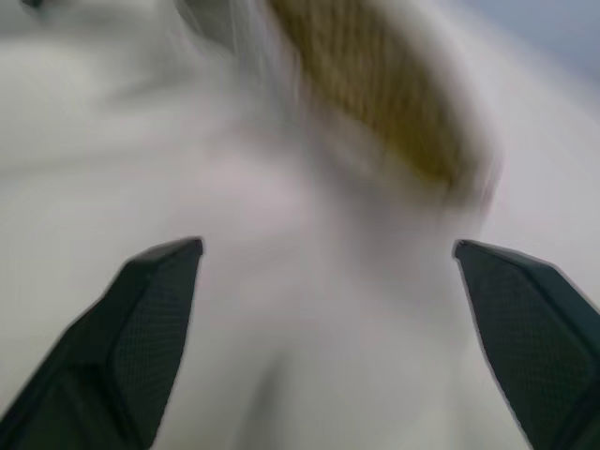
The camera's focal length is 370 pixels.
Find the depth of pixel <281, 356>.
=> 0.151 meters.
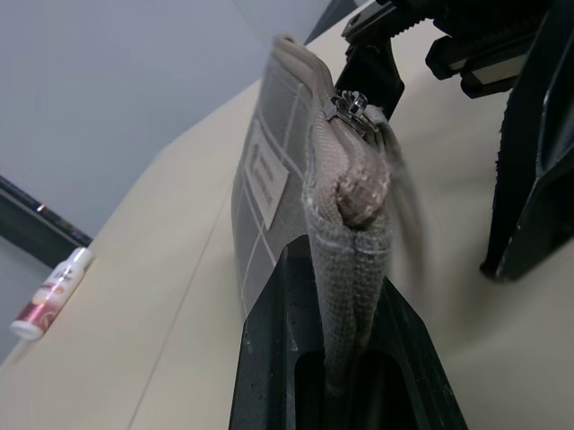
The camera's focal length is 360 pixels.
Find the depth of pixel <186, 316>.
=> 0.269 meters.
